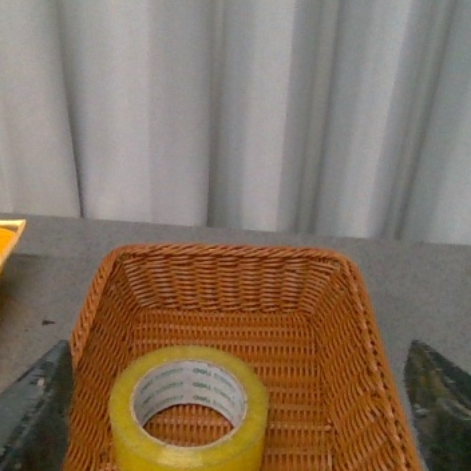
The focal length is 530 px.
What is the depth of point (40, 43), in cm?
59.7
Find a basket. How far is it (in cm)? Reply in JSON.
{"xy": [352, 435], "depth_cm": 38.0}
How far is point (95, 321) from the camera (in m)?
0.450
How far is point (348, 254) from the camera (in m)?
0.649
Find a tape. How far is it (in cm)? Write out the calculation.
Location: (187, 466)
Edges: (111, 430), (265, 430)
Span in the image = 265 - 111 = 154 px
Real span ~ 10.2 cm
Depth = focal length * real span / span in the image = 530 * 10.2 / 154 = 35.1 cm
